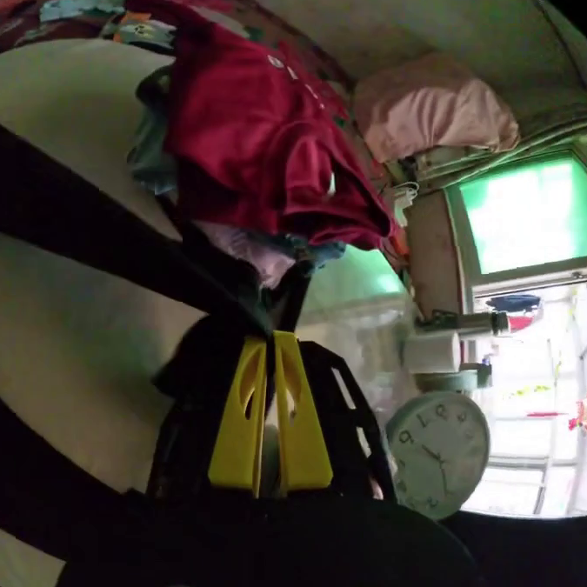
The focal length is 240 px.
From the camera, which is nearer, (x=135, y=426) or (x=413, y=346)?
(x=135, y=426)

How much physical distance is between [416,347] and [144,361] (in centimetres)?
70.7

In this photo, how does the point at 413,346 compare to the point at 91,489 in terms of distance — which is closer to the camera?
the point at 91,489

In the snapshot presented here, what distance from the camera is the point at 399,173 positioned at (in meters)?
1.433

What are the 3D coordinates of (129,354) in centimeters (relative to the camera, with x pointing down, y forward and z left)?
(7.4, 27.2, 21.9)

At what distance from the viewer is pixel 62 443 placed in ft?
0.577

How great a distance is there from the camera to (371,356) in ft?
1.904

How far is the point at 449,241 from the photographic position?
1178 millimetres

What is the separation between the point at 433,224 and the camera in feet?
4.334

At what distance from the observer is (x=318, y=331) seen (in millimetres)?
457

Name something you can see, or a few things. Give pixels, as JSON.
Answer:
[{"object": "dark red garment", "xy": [257, 130]}, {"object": "white wall clock", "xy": [440, 452]}, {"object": "pants", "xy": [153, 147]}]

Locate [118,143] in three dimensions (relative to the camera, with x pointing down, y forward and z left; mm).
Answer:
(-274, 315, 283)

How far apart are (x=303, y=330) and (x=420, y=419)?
398 millimetres

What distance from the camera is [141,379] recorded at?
0.898 ft

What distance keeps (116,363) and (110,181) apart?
278 mm

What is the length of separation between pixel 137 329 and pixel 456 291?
1189 millimetres

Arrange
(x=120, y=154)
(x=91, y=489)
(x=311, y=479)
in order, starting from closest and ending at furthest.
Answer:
(x=311, y=479), (x=91, y=489), (x=120, y=154)

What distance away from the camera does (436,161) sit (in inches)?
53.33
